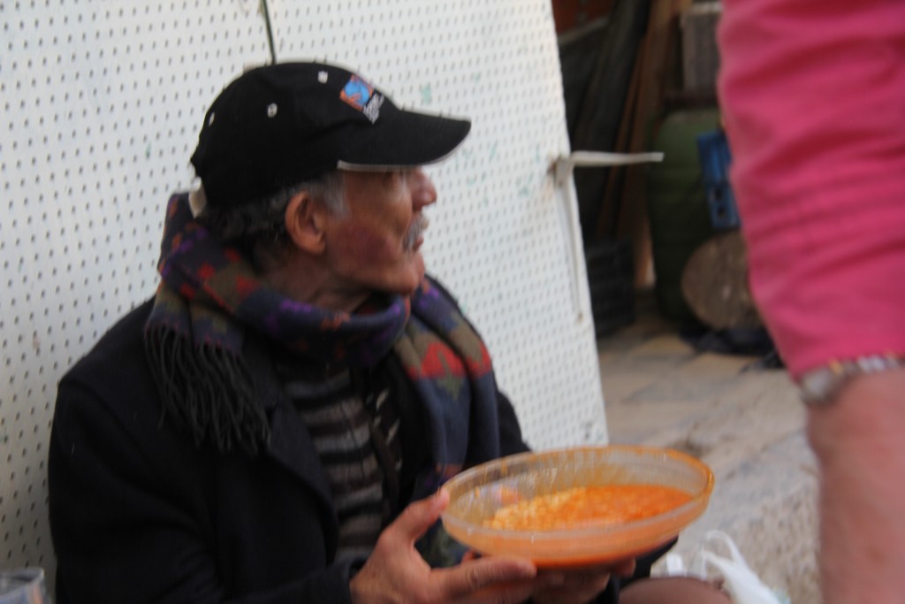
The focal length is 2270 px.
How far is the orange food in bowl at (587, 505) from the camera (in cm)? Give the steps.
Endpoints: (485, 520), (692, 496)
True size ≈ 20.5 cm
Size in pixels = √((692 − 485)² + (520 − 496)²) = 208 px
Distance = focal length × true size / size in pixels = 2270 × 20.5 / 208 = 223.7 cm
